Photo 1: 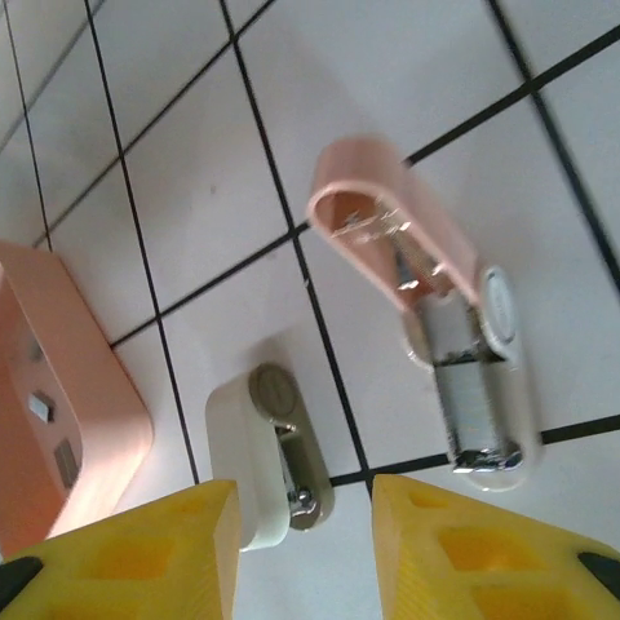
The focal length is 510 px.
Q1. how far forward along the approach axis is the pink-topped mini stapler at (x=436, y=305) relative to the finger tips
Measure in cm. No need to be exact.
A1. 7 centimetres.

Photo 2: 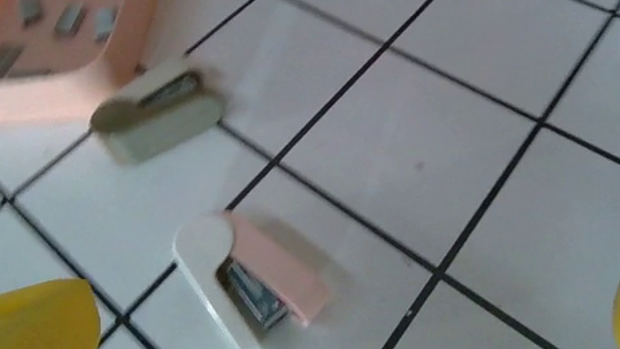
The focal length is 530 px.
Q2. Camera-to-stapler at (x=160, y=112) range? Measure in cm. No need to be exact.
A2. 27 centimetres.

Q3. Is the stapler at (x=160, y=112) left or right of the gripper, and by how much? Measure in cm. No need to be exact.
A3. Left: 9 centimetres.

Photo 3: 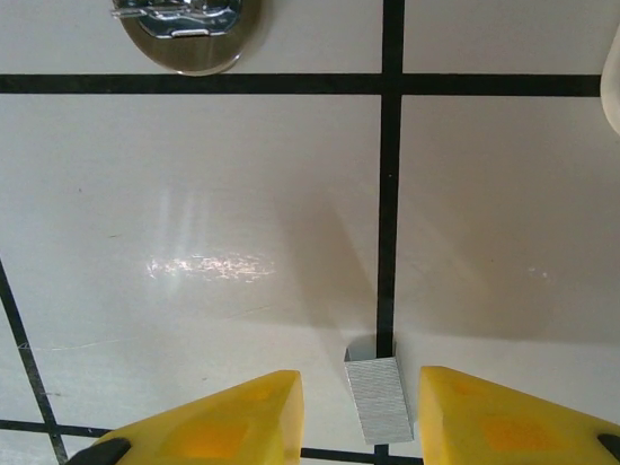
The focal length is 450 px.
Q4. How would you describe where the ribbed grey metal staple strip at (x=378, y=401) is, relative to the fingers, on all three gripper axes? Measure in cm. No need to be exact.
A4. Right: 1 centimetre, down: 2 centimetres and forward: 1 centimetre.

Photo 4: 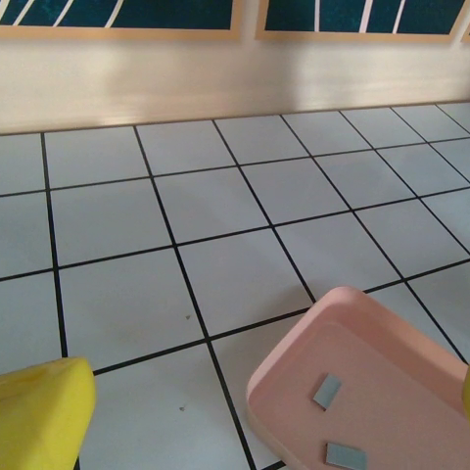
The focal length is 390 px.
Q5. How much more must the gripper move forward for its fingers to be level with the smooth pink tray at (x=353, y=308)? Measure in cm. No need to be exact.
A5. 19 centimetres.

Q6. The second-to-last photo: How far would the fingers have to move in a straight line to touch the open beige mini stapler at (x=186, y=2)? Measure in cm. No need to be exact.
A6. 8 centimetres.

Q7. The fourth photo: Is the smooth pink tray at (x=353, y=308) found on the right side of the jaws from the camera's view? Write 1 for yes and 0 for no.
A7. 1

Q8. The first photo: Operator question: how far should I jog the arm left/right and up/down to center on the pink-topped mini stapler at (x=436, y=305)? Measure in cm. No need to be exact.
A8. Right: 4 centimetres and up: 1 centimetre.

